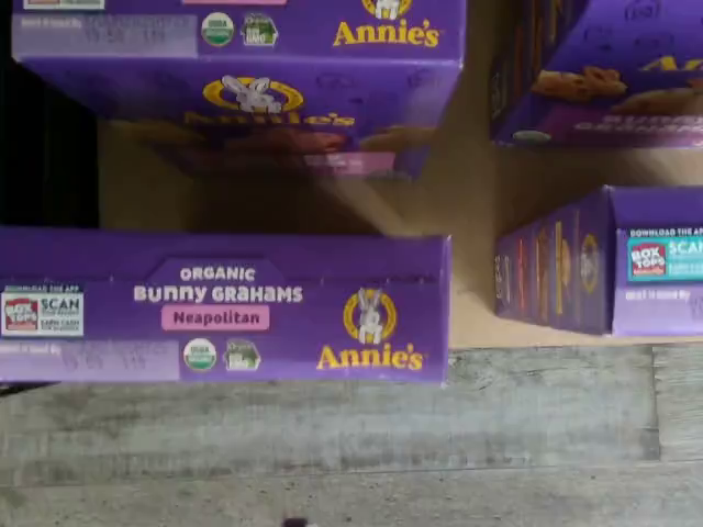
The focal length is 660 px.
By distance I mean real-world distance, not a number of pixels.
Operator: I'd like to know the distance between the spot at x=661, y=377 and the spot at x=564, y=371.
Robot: Roughly 2.6 inches.
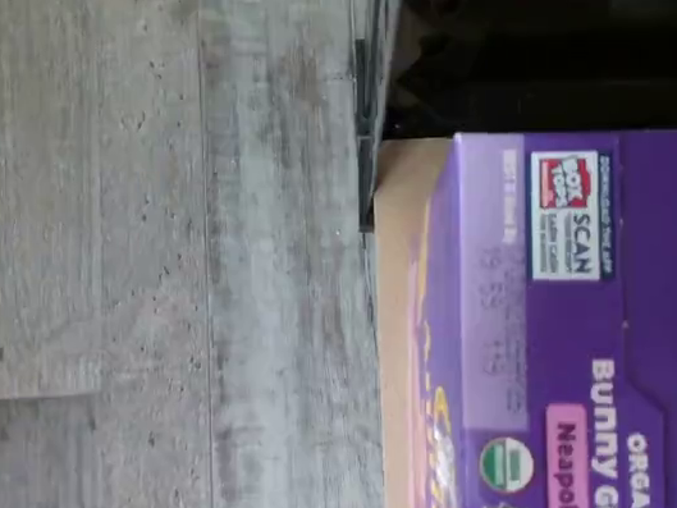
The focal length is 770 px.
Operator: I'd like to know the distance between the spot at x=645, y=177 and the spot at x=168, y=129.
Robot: Roughly 12.9 inches.
